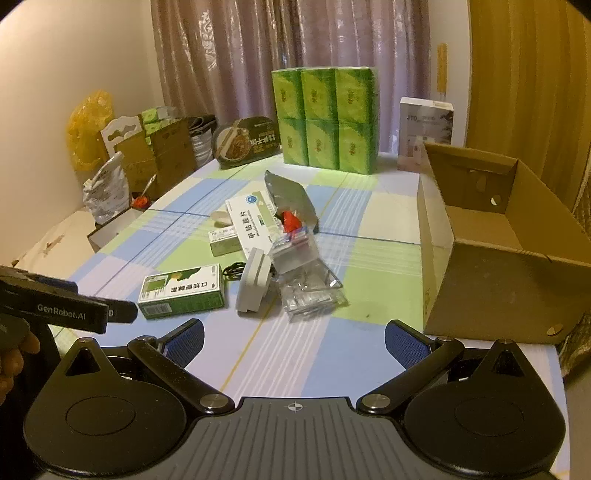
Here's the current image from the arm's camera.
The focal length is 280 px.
A ruler laid along the white square night light at (x=253, y=283) would read about 7.9 centimeters.
The white square night light at (x=253, y=283) is approximately 3.2 centimeters in width.
The white square night light at (x=253, y=283) and the long white medicine box at (x=255, y=225) differ in depth, and the closer of them is the white square night light.
Of the green medicine box at (x=182, y=291) and the silver pouch at (x=292, y=196), the one in front from the camera's view is the green medicine box.
The range from the camera to the small green-white box at (x=222, y=241) is 42.5 centimeters.
The distance from the camera to the open cardboard box at (x=499, y=251) comes out to 19.3 centimeters.
